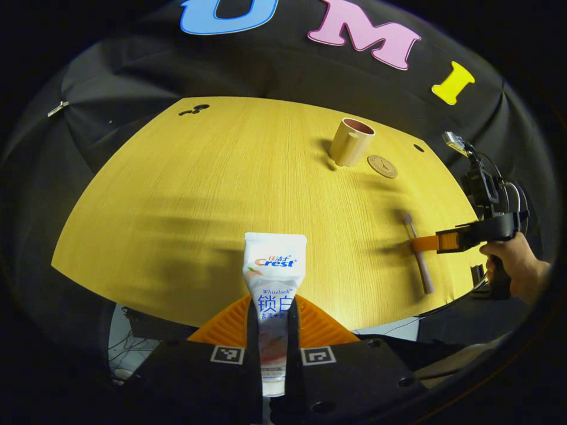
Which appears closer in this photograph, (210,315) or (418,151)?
(210,315)

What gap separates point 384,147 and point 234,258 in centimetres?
57.3

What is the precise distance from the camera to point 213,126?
1.406 feet

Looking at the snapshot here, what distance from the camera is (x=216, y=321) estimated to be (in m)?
0.100

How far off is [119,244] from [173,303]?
14.4cm

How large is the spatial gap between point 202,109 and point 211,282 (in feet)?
1.900

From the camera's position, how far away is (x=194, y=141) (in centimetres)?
37.8

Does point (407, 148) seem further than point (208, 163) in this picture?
Yes

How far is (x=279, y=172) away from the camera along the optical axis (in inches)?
13.96

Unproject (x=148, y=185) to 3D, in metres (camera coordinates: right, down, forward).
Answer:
(-0.252, -0.059, 0.286)

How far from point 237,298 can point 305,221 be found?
0.166 meters

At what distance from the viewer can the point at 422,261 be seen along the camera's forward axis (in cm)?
27.7

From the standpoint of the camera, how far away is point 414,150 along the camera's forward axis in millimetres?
579

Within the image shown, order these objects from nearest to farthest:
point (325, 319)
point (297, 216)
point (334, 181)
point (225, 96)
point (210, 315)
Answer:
point (325, 319) < point (210, 315) < point (297, 216) < point (334, 181) < point (225, 96)

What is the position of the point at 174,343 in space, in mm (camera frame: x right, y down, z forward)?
(-54, 75, 60)

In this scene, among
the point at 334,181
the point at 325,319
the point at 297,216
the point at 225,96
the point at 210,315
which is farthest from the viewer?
the point at 225,96

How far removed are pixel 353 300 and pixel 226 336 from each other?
0.209m

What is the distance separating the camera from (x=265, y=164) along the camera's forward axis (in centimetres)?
36.1

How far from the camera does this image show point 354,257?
0.897ft

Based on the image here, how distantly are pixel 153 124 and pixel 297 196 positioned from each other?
0.508 m

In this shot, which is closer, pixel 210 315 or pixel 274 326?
pixel 274 326

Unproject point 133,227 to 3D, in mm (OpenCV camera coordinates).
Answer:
(-242, 26, 235)

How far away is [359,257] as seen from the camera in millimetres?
275
